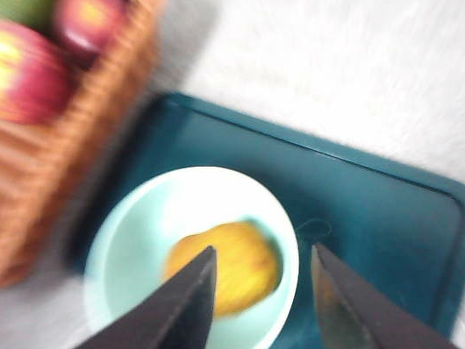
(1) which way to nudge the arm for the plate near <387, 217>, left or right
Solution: Right
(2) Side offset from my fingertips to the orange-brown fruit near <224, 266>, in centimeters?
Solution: Left 2.3 cm
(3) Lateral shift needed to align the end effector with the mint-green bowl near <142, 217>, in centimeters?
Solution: Left 7.8 cm
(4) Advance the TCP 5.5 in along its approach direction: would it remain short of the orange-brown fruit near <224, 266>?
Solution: No
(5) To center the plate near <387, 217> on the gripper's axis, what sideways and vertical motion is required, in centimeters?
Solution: Right 8.4 cm and down 5.9 cm
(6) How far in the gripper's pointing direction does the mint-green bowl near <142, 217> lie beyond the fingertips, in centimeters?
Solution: 12.1 cm
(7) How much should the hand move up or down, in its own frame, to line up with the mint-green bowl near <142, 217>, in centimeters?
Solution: Down 5.3 cm
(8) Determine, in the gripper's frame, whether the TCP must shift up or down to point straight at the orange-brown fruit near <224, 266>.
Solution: Down
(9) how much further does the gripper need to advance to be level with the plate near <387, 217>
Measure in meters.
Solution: 0.132 m
